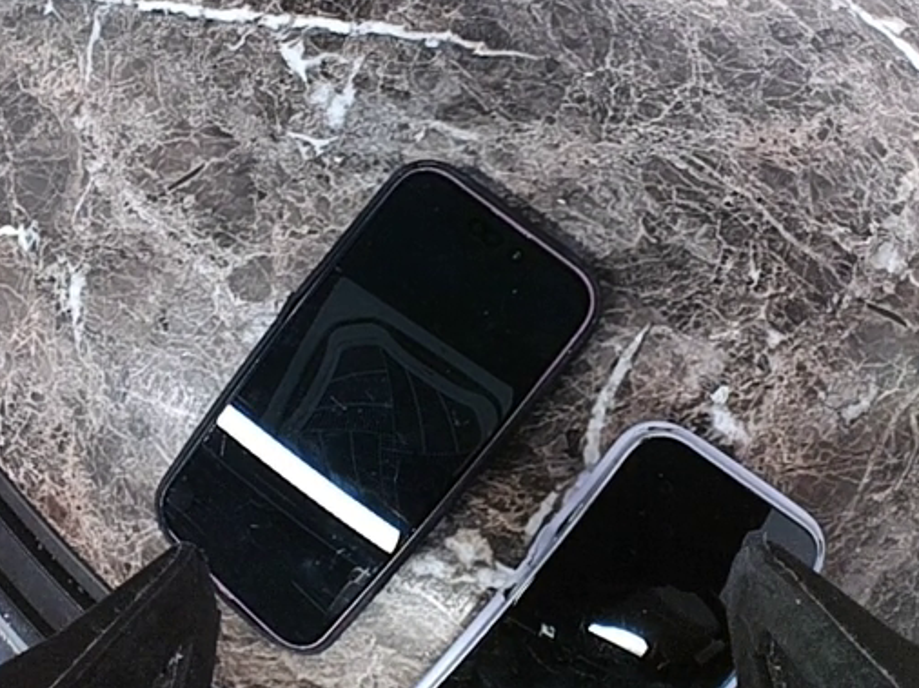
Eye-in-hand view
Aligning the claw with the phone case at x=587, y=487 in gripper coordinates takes 0.03 meters right and 0.04 meters down.
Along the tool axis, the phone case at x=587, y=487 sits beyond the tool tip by 0.06 meters.
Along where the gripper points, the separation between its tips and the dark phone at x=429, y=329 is 0.09 meters.
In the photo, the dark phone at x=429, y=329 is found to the left of the gripper.
